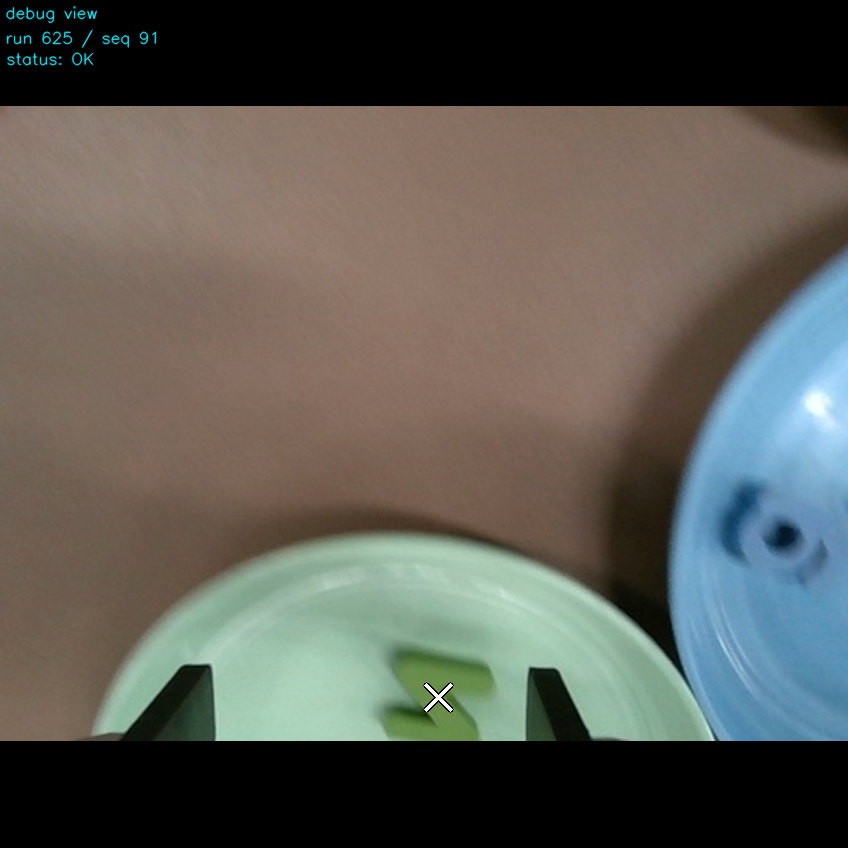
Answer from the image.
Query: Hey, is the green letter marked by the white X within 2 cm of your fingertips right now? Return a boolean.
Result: false
